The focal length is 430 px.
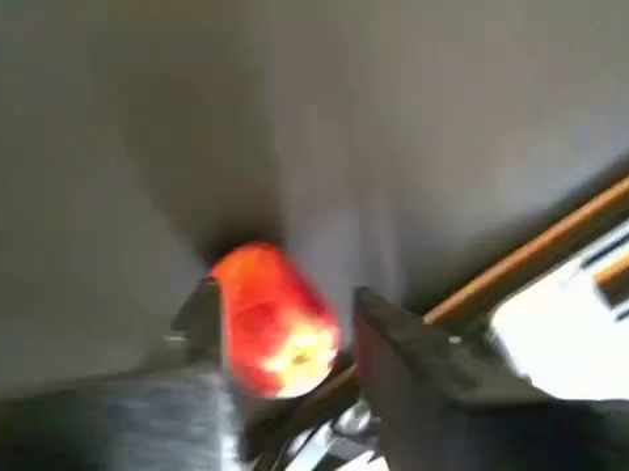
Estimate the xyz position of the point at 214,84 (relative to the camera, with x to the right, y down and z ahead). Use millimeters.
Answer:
(-50, -75, 207)

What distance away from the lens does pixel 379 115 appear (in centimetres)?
22.5

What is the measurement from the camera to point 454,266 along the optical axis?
0.273m

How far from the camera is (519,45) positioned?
219mm

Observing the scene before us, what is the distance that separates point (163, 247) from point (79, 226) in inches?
1.88

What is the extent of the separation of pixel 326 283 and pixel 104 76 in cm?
16.8

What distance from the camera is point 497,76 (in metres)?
0.225

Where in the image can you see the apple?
(269, 321)

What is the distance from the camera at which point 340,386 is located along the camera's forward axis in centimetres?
30.0

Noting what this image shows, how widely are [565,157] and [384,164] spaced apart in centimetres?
10.2

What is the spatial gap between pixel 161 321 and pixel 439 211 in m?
0.183

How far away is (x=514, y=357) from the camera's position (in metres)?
0.290

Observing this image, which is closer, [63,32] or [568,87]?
[63,32]

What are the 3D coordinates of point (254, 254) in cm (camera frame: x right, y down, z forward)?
(-3.1, 1.0, 21.9)

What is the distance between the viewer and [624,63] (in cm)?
23.0

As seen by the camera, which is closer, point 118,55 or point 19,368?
point 118,55

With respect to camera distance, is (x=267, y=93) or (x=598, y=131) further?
(x=598, y=131)

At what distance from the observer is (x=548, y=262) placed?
26.9 centimetres
